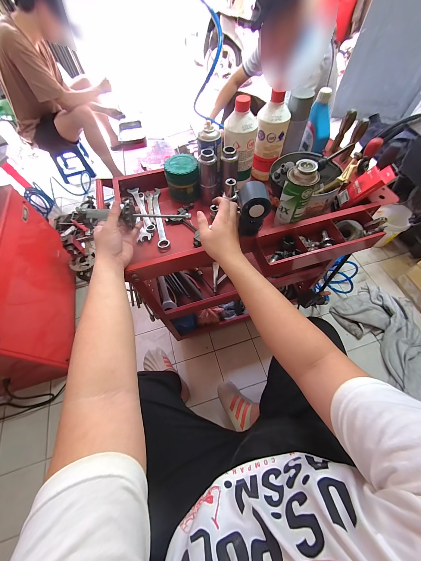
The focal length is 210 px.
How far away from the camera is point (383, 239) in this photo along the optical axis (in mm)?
1346

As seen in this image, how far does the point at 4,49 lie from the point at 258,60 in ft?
4.639

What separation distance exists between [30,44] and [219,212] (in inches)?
71.26

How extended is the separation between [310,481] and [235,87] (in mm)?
1717

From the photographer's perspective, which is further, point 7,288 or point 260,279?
point 7,288

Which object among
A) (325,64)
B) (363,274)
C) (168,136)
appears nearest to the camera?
(325,64)

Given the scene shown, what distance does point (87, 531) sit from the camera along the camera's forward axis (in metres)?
0.172

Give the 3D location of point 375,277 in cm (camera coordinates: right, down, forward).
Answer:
(100.5, -1.9, 128.4)

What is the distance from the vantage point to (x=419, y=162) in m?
1.058

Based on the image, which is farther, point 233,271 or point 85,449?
point 233,271

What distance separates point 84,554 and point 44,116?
218.9 centimetres

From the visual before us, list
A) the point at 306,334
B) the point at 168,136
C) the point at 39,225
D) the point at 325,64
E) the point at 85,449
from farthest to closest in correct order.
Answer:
1. the point at 168,136
2. the point at 39,225
3. the point at 325,64
4. the point at 306,334
5. the point at 85,449

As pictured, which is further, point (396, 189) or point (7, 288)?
point (396, 189)

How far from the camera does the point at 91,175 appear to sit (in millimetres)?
1920

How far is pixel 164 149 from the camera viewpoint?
1.761 metres

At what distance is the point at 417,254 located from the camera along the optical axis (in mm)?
1284

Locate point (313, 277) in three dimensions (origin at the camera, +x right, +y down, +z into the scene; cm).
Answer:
(44.1, -1.2, 90.1)

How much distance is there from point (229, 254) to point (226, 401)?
0.715m

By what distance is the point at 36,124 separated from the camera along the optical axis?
1.512 m

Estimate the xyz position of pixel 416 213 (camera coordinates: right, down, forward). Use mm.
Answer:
(1163, -377, 1191)

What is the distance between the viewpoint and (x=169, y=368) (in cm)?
94.3

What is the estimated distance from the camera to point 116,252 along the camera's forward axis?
435mm

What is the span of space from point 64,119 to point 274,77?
4.598 feet
